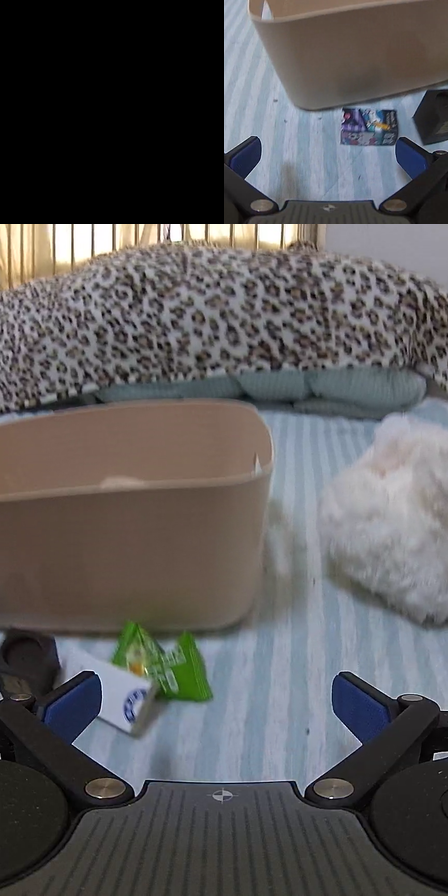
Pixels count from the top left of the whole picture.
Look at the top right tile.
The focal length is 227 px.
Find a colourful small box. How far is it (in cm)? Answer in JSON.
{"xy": [369, 127], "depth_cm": 18.8}
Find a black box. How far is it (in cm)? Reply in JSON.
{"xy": [440, 116], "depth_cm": 16.6}
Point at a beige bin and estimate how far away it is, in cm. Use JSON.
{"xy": [376, 46], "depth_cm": 17.3}
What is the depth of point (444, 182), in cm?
7.5
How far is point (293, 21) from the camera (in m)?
0.15
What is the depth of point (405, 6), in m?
0.15
